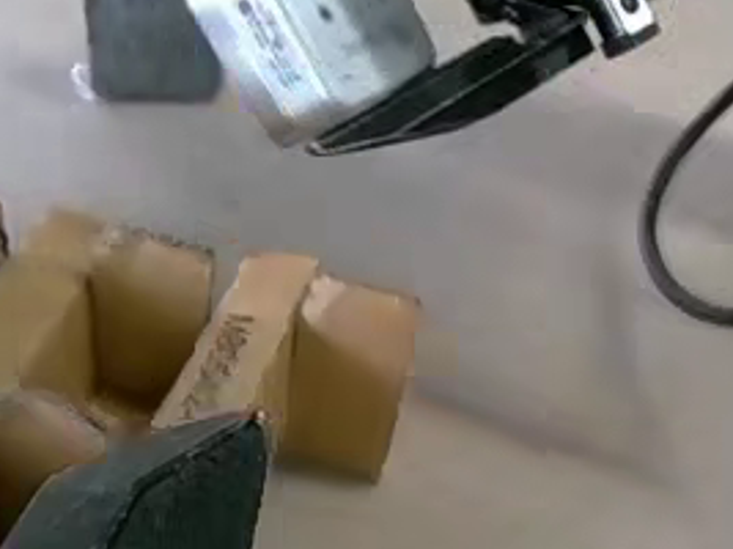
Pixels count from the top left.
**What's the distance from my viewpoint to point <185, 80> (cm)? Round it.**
36

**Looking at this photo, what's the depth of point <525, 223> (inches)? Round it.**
13

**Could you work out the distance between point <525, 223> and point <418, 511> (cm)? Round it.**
12

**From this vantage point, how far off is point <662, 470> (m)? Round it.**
0.25

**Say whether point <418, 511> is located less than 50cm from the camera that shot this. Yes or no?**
yes

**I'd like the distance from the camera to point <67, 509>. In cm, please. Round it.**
8

